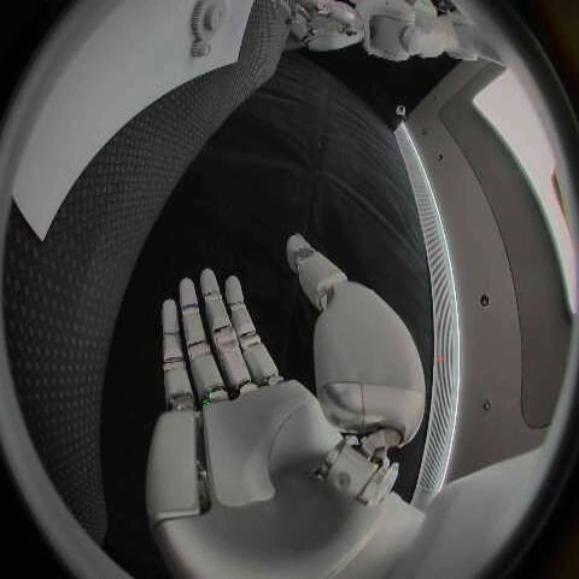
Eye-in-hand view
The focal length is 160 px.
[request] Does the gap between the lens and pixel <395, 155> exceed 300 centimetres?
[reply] no
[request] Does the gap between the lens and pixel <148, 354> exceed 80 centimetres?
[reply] no
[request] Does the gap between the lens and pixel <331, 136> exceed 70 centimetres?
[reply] yes
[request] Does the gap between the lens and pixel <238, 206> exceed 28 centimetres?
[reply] yes
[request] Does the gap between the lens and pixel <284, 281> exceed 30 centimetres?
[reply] yes
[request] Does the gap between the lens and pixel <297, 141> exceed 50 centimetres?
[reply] yes
